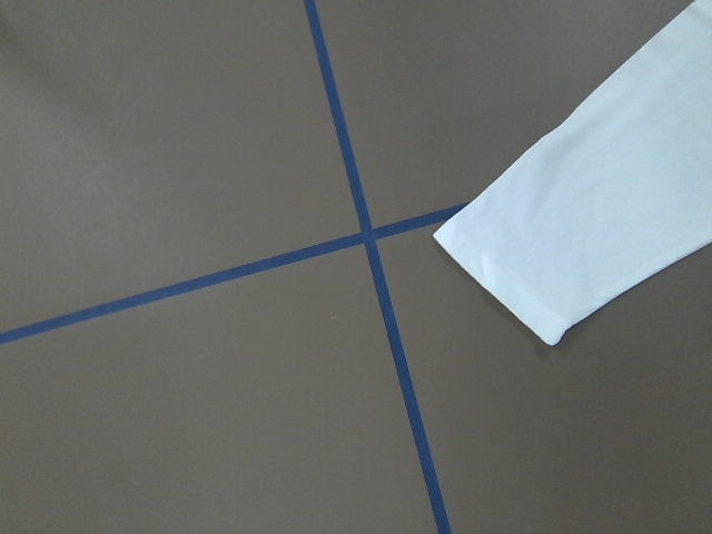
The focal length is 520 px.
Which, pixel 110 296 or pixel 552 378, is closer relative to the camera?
pixel 552 378

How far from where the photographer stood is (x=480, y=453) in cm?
41.1

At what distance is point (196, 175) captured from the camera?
1.559ft

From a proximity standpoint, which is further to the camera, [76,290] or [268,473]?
[76,290]

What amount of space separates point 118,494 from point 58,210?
26.4 cm

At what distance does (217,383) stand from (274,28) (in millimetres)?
331

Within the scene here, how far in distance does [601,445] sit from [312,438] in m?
0.228

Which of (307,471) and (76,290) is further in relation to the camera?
(76,290)

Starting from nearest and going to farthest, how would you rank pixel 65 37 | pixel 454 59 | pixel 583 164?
pixel 583 164
pixel 454 59
pixel 65 37

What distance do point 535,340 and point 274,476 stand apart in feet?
0.791

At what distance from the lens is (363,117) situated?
464mm

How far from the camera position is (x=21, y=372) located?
1.534ft

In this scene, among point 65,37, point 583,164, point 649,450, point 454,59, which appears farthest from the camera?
point 65,37

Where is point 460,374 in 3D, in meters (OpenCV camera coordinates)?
(0.084, 0.085, 0.421)

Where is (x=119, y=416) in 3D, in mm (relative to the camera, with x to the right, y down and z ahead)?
(-206, 128, 450)

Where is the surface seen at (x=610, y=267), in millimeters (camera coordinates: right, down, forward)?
(205, -2, 419)

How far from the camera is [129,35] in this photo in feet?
1.657

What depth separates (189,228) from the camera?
468 millimetres

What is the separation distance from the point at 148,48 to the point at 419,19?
10.29 inches

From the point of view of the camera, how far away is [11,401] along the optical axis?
46.4 centimetres

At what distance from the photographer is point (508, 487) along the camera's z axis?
0.404m

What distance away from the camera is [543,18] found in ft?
1.499

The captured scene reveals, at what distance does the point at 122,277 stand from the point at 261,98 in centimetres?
20.7
